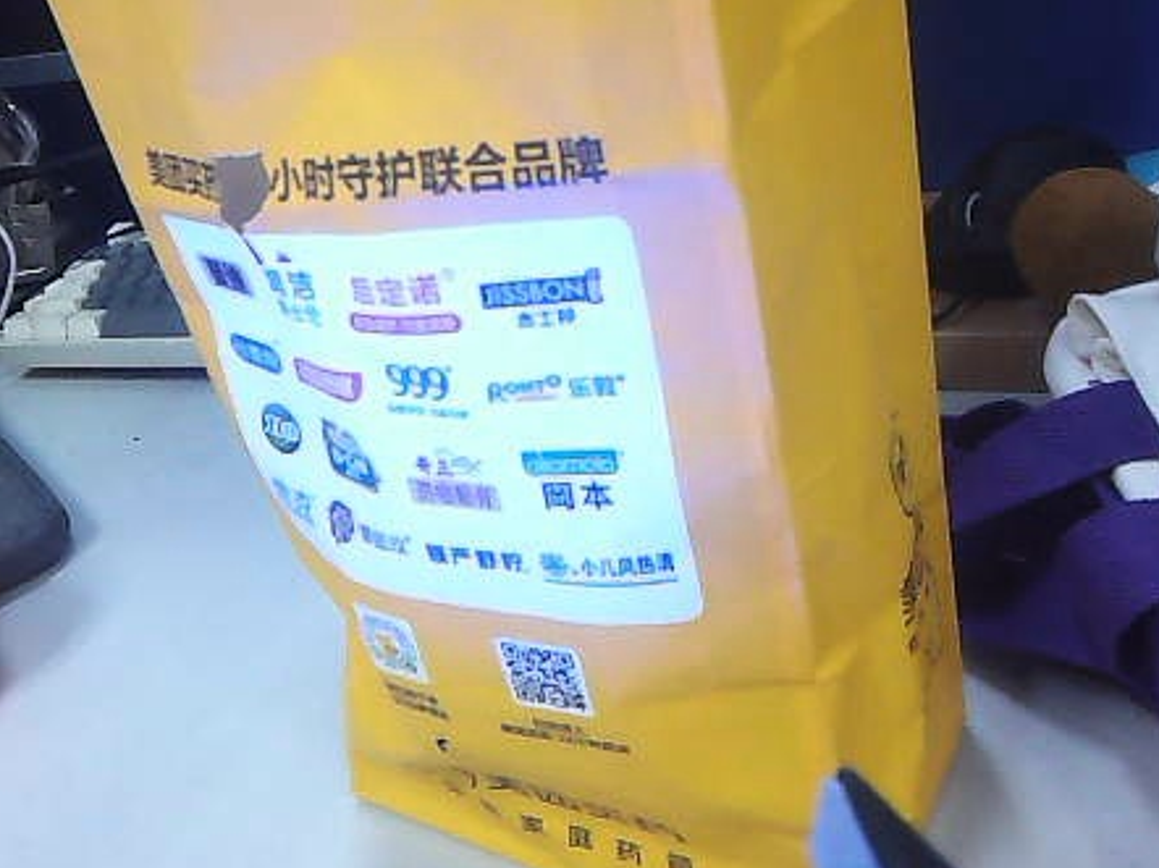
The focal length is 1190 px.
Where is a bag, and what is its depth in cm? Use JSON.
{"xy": [478, 17], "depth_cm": 18.7}
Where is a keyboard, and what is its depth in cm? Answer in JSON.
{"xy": [106, 315], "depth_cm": 68.7}
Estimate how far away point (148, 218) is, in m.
0.267
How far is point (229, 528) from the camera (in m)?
0.518
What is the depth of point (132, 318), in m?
0.675
